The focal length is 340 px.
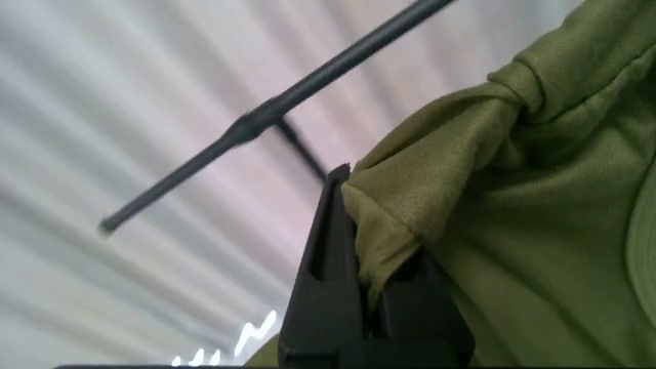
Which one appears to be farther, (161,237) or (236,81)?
(161,237)

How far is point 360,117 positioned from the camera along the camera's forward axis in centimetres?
114.6

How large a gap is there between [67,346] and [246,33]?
1.832 metres

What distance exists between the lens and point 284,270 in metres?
1.544

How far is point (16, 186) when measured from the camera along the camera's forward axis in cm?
116.2

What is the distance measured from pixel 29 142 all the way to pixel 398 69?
4.026 ft

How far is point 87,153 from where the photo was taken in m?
1.137

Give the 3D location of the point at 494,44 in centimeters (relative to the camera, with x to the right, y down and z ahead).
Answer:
(52.4, -44.3, 101.9)

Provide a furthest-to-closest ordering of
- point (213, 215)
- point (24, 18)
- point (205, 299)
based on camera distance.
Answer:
point (205, 299)
point (213, 215)
point (24, 18)

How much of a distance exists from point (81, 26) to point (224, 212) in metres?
0.747

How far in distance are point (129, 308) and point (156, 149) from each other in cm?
86.6

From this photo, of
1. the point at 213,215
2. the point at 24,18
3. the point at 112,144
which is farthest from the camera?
the point at 213,215

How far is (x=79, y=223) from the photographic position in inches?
50.37

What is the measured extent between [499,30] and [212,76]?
0.886 m

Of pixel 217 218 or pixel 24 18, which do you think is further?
pixel 217 218

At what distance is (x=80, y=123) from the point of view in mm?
1072

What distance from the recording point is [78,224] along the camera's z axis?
1.281m

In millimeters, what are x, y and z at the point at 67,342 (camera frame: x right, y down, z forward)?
(-1307, 786, 1675)

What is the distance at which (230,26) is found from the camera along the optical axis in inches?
37.37

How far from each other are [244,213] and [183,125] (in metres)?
0.421

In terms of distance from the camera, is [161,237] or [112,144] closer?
[112,144]

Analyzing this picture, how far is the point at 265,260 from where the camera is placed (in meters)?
1.493

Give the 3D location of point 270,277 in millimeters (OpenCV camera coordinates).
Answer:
(-254, 414, 1539)
